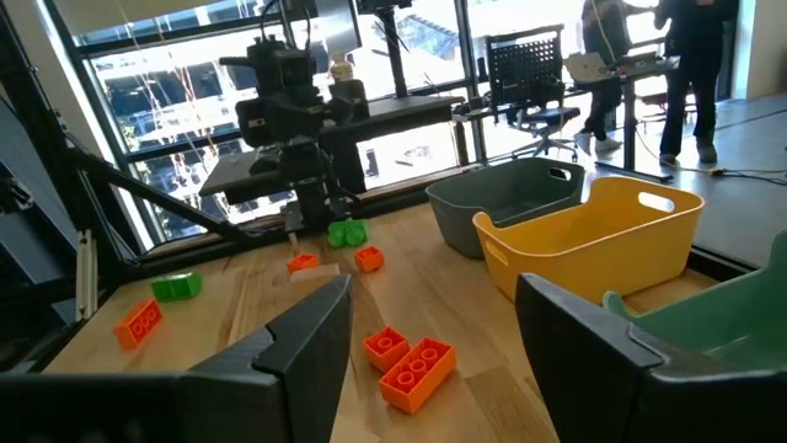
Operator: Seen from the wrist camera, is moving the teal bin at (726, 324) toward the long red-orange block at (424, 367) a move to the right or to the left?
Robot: left
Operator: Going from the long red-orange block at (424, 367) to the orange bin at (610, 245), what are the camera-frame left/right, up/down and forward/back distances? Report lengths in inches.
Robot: right: 6.5, up: 3.9 and forward: 0.8
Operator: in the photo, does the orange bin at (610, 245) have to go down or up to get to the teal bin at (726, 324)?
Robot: down
